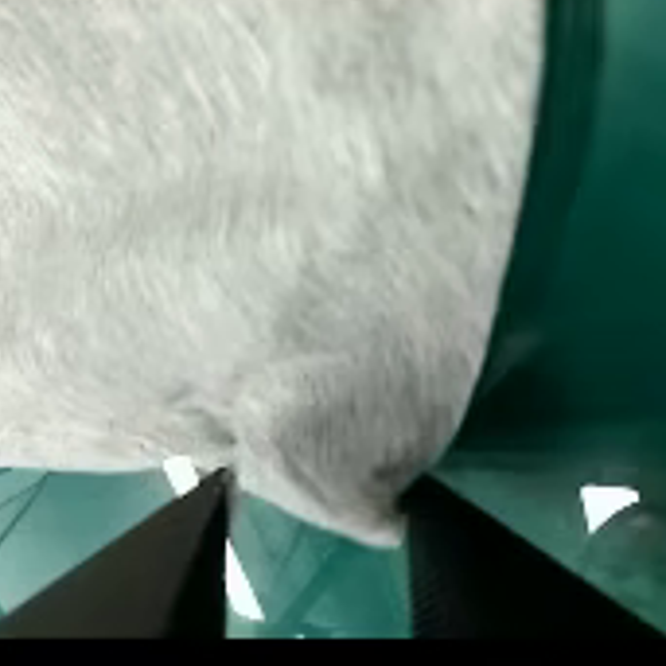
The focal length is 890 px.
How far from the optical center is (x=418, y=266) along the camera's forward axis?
133 mm

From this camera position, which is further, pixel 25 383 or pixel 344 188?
pixel 25 383

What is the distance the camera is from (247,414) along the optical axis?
0.512 ft

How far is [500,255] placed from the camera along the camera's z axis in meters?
0.128

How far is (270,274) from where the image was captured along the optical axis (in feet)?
0.463

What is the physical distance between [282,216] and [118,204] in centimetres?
3.5

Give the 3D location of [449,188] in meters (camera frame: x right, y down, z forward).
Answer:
(0.016, -0.020, 0.126)

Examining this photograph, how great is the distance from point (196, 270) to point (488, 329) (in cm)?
4.9

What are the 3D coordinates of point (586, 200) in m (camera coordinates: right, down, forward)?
(0.033, -0.017, 0.119)

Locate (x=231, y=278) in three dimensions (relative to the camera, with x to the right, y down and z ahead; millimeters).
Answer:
(-16, -9, 145)

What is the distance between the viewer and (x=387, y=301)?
138 mm

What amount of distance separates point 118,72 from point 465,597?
9.7 cm

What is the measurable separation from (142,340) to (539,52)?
84 millimetres

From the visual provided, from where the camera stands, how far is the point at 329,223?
135 millimetres

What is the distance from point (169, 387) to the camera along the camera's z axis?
165 millimetres

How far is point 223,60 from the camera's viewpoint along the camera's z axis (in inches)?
5.94

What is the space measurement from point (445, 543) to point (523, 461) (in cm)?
2.2

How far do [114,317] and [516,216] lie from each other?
2.89 inches

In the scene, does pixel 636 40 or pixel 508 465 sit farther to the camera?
pixel 508 465

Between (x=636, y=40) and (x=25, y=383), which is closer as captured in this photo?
(x=636, y=40)

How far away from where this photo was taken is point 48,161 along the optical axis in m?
0.159
